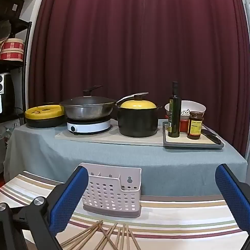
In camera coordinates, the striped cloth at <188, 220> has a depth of 37.1 centimeters.
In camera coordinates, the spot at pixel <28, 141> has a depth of 76.2 centimeters.
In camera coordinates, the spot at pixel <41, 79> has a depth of 117.4 centimeters.
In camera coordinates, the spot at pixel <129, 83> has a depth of 113.9 centimeters.
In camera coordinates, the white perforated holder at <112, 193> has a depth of 40.2 centimeters.
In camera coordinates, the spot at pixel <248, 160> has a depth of 86.6 centimeters.
